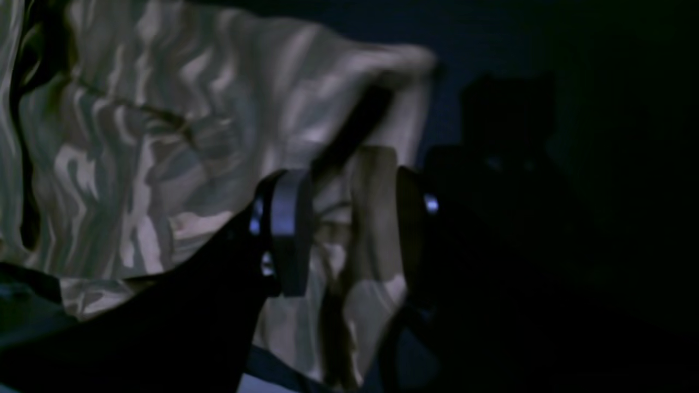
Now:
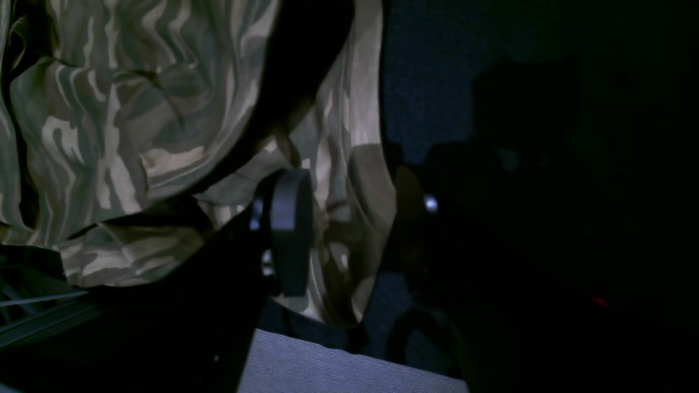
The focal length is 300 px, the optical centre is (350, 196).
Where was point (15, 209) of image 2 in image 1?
[15, 229]
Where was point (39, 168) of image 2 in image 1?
[45, 192]
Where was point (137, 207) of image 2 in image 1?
[160, 268]
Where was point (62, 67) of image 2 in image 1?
[82, 93]
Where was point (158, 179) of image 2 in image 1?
[184, 242]
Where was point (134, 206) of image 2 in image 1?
[157, 267]
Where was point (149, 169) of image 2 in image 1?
[177, 232]
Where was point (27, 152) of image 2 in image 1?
[33, 174]
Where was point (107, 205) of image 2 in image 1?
[130, 264]
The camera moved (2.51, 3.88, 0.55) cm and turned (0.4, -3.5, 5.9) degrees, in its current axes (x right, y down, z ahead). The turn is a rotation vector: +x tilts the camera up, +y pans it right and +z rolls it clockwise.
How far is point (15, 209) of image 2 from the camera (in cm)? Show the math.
Match in image 1: (15, 229)
Lens distortion: too large to triangulate
Depth ≈ 21.1 cm
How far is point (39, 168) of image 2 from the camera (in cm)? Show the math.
Match in image 1: (45, 192)
Lens distortion: small
Without the rotation = (45, 192) rotated by (-0.4, 3.5, -5.9) degrees = (81, 223)
Shift in y = 223 - 168 = 55 px
Pixels from centre = 223 - 196 = 27 px
Depth = (focal length × move down - pixels from centre × move ahead) / shift = (300 × 3.88 - 27 × 0.55) / 55 = (1164 - 14.85) / 55 = 1149.15 / 55 = 20.9 cm
